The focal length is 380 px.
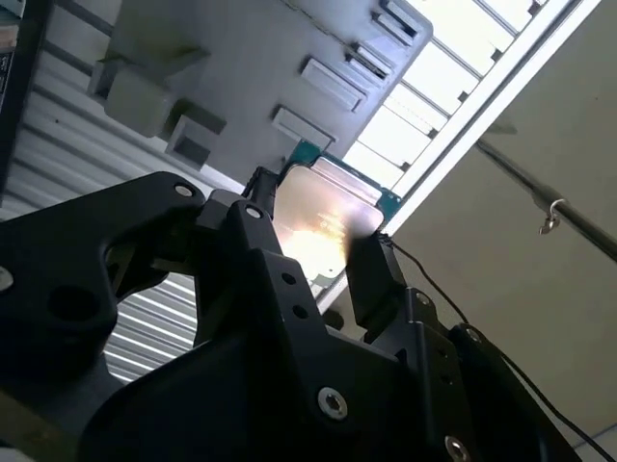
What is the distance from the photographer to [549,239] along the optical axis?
1364 millimetres

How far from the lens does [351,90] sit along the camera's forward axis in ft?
1.053

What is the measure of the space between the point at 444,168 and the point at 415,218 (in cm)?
97.9

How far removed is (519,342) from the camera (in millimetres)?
1656

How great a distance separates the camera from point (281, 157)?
0.360m

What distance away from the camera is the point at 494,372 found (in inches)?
3.83

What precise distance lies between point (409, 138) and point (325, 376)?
327 mm

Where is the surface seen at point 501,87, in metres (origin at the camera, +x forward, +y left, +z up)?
(0.335, -0.172, 0.127)

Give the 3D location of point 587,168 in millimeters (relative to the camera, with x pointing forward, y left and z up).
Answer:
(1235, -916, 202)

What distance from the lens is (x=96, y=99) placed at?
29.5cm

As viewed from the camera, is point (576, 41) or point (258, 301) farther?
point (576, 41)

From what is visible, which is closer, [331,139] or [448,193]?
[331,139]

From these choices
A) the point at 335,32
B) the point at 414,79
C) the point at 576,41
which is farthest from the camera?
the point at 576,41

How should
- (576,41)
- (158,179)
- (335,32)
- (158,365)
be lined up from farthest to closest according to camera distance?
(576,41) → (158,365) → (335,32) → (158,179)

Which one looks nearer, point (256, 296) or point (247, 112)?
point (256, 296)

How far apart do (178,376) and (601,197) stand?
1.602m

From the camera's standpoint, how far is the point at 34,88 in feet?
1.083

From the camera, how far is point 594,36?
1040mm

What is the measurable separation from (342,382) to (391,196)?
0.089m

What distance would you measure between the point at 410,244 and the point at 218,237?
1341 millimetres

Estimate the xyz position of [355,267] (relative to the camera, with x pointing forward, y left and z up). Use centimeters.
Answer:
(15.3, -1.9, -1.5)

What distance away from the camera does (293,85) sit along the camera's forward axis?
0.326 meters

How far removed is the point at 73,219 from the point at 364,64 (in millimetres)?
271
